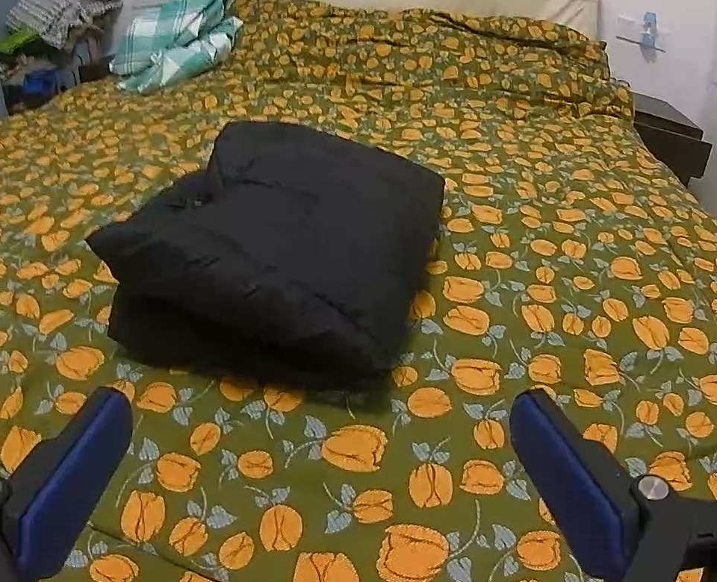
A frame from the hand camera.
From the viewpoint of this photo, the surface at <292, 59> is 1283 millimeters away.
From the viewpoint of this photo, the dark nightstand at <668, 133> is 1239 millimeters away.
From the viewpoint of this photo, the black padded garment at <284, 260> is 378 millimeters away.
